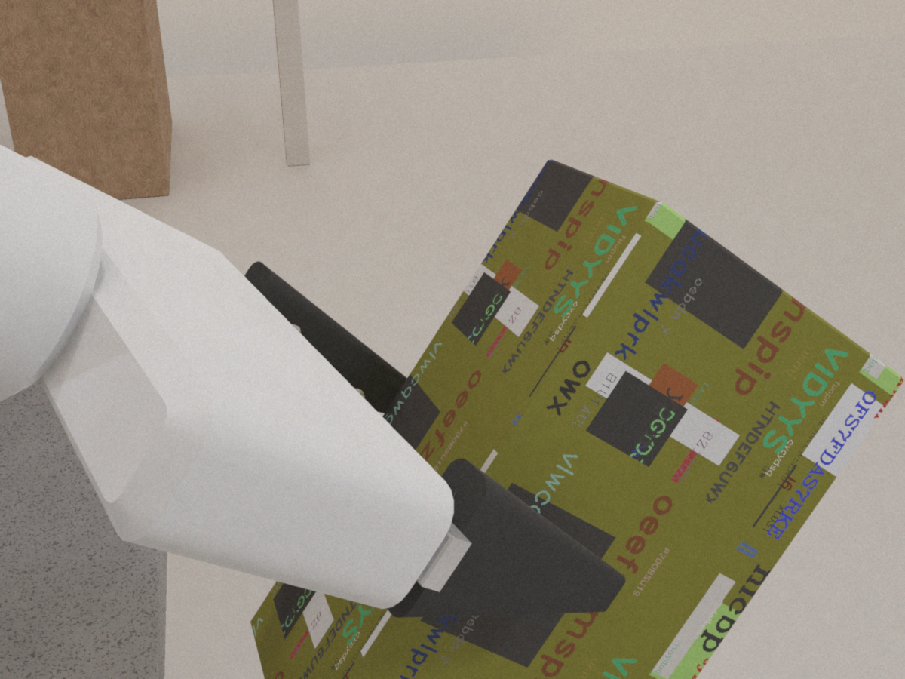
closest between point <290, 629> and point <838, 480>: point <290, 629>
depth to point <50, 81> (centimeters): 278.2
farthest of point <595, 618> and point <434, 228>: point <434, 228>
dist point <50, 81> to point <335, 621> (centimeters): 279.4
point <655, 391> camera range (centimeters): 26.9
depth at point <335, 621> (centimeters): 28.7
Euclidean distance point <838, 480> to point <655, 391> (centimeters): 152.3
